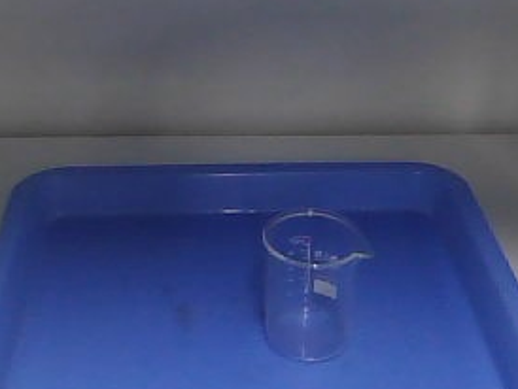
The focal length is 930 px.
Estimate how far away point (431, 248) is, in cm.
65.9
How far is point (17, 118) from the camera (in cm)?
81.1
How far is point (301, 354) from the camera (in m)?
0.560
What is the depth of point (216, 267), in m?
0.638
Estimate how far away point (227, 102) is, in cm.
81.5
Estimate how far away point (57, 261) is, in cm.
64.1
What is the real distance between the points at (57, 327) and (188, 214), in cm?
14.5
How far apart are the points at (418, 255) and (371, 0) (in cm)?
23.0
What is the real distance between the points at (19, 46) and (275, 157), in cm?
23.3
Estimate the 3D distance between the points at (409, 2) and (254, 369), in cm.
35.6
